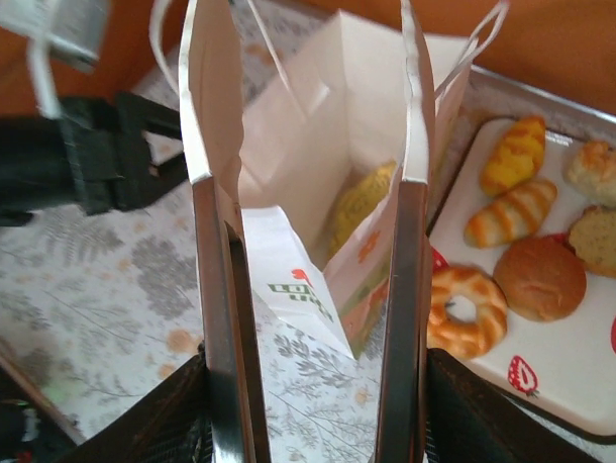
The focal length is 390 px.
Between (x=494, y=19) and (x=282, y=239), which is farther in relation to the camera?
(x=494, y=19)

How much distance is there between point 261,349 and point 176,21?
0.63m

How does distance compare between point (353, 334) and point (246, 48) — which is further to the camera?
point (246, 48)

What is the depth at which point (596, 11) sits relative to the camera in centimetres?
48.1

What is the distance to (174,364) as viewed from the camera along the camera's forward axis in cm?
47.8

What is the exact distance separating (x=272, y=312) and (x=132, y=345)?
0.18 m

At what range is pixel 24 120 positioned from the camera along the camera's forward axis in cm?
22.1

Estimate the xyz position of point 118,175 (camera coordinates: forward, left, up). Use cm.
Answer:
(22.6, 10.9, 3.2)

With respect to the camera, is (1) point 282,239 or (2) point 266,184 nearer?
(1) point 282,239

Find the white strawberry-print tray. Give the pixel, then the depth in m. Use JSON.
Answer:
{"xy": [571, 391], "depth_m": 0.409}

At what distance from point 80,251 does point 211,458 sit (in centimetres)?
56.6

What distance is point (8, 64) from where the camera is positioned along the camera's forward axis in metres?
0.55

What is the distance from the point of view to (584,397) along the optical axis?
405 mm

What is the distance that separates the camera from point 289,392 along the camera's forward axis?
0.45 metres

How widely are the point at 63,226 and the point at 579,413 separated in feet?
2.29

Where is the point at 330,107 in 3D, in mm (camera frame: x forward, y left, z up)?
(376, -22, 118)

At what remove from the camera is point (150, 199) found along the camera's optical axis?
240 millimetres

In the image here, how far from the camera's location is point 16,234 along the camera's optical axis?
1.928 ft
